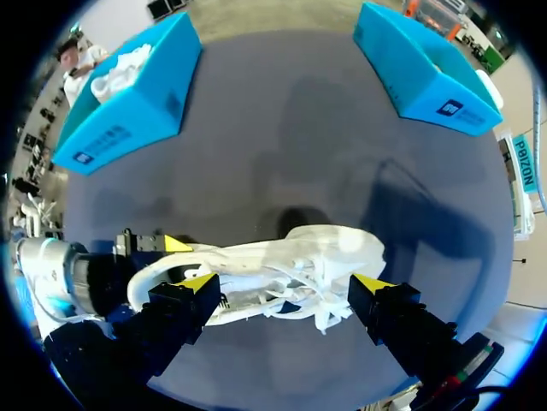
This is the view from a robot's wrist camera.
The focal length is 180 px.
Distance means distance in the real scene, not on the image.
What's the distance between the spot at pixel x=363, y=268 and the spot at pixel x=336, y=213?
Around 88 millimeters.
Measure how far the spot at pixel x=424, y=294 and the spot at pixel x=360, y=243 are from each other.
Around 210 millimeters.
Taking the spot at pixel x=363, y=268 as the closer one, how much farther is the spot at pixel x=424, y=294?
Around 49 millimeters.
